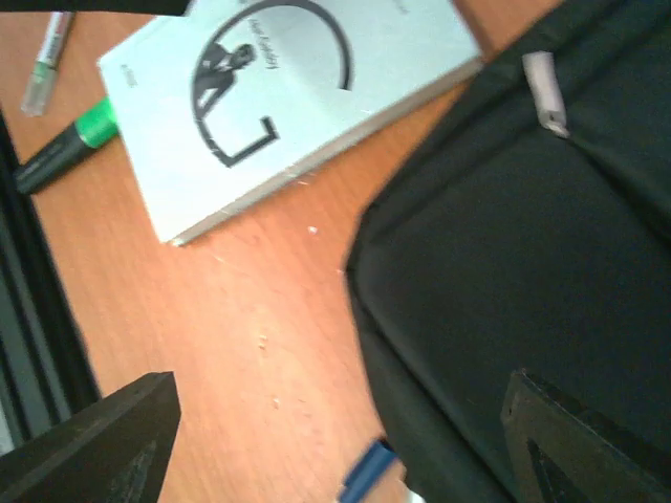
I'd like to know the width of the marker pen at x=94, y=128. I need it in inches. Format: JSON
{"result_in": 0.9}

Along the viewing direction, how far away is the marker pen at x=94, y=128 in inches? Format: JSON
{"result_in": 11.4}

